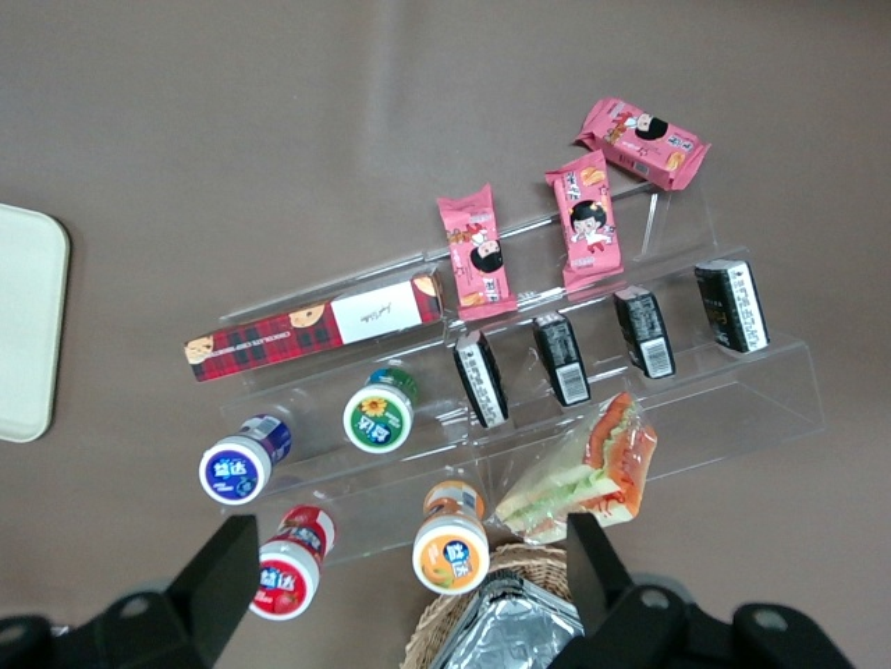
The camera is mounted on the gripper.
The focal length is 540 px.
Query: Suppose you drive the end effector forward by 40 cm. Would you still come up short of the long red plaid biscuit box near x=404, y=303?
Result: No
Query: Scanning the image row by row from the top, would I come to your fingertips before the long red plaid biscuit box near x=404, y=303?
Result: No
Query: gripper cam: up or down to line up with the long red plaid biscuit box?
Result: Up
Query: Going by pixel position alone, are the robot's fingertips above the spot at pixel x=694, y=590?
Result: Yes
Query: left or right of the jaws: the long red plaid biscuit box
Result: Left
